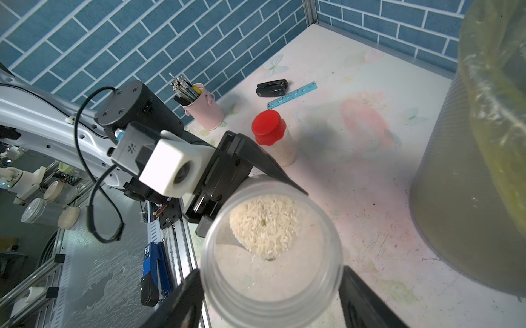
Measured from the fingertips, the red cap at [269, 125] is 310 millimetres away.
